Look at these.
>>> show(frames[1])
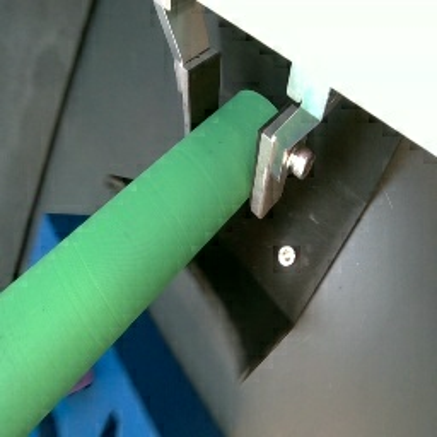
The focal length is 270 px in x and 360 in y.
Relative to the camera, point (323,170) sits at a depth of 16.3 cm.
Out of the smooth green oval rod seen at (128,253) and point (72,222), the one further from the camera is point (72,222).
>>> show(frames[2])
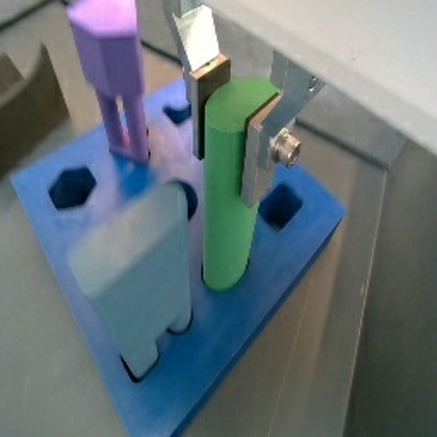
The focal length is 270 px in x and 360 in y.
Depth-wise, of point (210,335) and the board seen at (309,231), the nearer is point (210,335).
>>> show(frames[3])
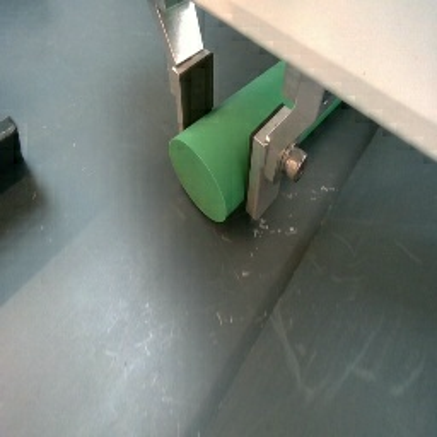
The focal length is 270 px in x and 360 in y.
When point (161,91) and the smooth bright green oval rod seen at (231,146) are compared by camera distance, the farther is point (161,91).
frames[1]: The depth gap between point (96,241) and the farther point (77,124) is 21.0 cm.
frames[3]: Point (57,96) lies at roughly 17.5 cm from the camera.
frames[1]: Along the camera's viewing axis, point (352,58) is 6.2 cm out.
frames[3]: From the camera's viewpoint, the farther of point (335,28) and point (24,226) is point (24,226).
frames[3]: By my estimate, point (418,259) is 9.8 cm from the camera.
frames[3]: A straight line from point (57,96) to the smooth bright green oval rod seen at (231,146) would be 12.8 cm long.
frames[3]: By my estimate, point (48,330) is 11.5 cm from the camera.
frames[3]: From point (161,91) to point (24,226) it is 10.6 cm.
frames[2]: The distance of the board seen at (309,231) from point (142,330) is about 16.6 cm.
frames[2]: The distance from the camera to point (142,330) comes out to 14.5 cm.
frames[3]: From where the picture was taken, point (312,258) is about 12.5 cm away.
